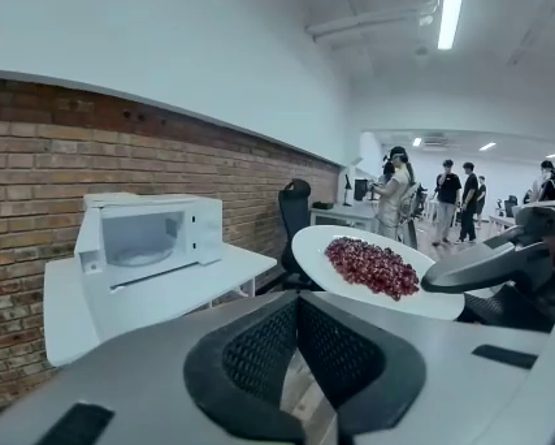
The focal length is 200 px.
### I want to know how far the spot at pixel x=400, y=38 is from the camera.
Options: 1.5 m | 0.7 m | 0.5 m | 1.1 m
1.5 m

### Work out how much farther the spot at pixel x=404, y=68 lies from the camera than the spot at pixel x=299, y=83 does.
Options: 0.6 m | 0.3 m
0.6 m

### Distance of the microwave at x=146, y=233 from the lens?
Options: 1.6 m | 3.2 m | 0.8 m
0.8 m

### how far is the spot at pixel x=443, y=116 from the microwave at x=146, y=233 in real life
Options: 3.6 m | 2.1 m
3.6 m

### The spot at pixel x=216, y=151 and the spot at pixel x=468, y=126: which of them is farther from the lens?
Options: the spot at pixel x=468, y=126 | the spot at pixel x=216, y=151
the spot at pixel x=468, y=126

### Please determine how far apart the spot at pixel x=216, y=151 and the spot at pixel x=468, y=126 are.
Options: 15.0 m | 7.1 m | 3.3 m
3.3 m

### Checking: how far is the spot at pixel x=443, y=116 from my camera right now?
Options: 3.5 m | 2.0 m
2.0 m

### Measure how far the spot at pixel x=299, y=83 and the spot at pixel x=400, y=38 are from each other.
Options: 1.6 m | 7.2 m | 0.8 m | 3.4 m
1.6 m

